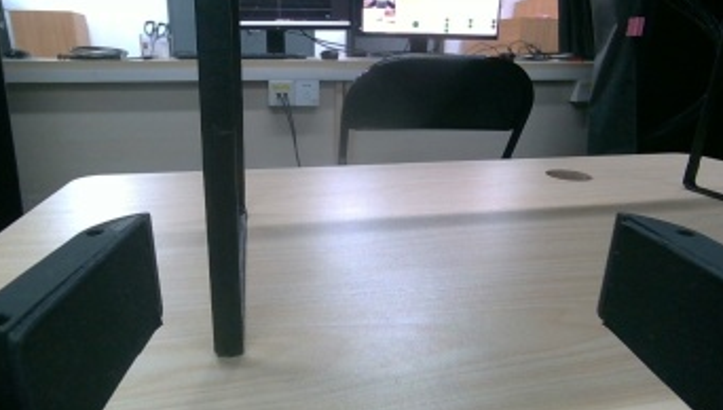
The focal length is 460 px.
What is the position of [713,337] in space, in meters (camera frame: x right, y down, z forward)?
(0.053, 0.020, 0.072)

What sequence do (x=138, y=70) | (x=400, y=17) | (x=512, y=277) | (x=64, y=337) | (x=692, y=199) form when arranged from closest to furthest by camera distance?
(x=64, y=337) < (x=512, y=277) < (x=692, y=199) < (x=138, y=70) < (x=400, y=17)

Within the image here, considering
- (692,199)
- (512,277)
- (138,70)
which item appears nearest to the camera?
(512,277)

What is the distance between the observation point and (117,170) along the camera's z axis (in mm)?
1460

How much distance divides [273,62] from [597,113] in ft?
3.512

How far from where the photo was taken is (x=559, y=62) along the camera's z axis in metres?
1.735

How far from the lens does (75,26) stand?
3.089m

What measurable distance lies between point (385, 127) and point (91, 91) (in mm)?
950

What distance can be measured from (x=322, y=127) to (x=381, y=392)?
4.763 feet

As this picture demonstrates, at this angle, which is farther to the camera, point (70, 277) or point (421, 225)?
point (421, 225)

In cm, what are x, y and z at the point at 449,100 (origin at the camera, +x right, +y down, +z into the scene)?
(19.9, -24.0, 106.5)

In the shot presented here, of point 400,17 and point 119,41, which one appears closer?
point 400,17

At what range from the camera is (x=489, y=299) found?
27.4 centimetres

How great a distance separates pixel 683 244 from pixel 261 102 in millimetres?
1531

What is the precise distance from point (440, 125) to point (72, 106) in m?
1.118

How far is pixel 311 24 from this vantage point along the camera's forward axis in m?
1.825

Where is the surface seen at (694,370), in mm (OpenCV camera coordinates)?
(52, 26, 75)

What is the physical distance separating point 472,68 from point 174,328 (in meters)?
0.925

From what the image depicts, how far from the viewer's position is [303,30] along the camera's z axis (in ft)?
6.032

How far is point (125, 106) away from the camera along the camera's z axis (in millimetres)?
1407

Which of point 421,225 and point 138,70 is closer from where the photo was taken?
point 421,225

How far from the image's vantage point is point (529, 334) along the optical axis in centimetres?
24.1

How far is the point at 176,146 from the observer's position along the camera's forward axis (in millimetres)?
1487
